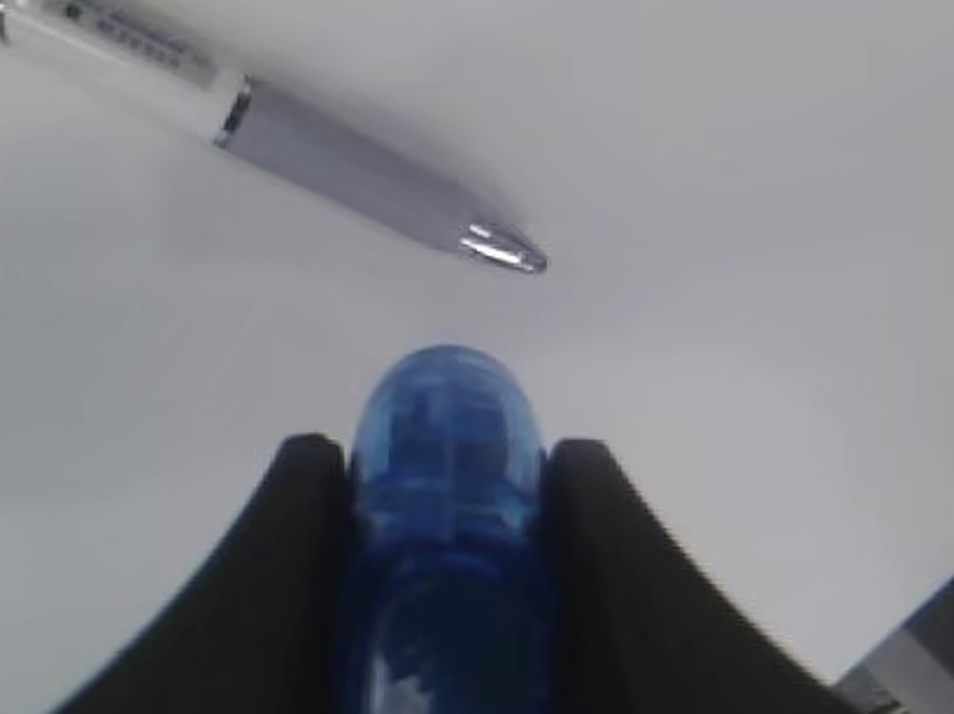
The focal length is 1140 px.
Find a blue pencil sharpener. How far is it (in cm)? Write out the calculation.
Location: (445, 619)
Endpoints: (348, 568), (546, 575)
Apparent span = √((546 - 348)² + (575 - 568)²) = 198 px
True span ≈ 1.7 cm
Depth = focal length × true span / apparent span = 1140 × 1.7 / 198 = 9.8 cm
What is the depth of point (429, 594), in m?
0.093
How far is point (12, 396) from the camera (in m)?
0.186
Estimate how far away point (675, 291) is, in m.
0.193
